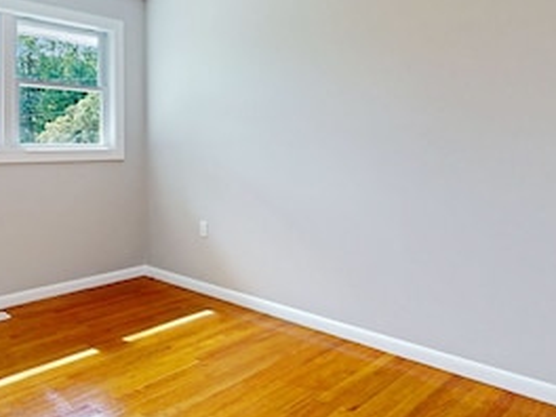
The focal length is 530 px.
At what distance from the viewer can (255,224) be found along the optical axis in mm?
3657

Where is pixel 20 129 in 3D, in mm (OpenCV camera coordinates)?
(-1839, -559, 3499)

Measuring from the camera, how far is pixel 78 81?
153 inches

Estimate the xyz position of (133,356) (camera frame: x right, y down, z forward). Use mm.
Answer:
(-791, 778, 2867)

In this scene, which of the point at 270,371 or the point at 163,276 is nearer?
the point at 270,371

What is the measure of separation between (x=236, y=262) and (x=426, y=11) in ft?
6.70

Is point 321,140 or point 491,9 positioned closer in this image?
point 491,9

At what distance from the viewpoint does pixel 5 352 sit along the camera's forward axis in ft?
9.18

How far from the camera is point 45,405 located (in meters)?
2.31

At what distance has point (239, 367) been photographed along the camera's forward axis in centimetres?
283

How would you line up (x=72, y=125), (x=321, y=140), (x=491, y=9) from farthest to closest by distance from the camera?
(x=72, y=125), (x=321, y=140), (x=491, y=9)

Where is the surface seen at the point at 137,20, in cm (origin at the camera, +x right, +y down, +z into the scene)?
(-118, -158, 414)

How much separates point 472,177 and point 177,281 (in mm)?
2391

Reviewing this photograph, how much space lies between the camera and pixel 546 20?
2424 mm

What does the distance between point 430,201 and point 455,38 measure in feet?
2.71

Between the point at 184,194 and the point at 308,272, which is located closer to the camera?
the point at 308,272

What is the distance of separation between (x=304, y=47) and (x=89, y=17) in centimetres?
174

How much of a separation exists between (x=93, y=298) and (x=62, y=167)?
976 mm

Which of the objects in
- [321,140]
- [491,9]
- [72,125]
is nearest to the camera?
[491,9]

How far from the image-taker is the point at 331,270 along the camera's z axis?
130 inches

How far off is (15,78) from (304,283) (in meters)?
2.39

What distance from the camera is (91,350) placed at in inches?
114

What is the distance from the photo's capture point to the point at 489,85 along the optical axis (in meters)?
2.62
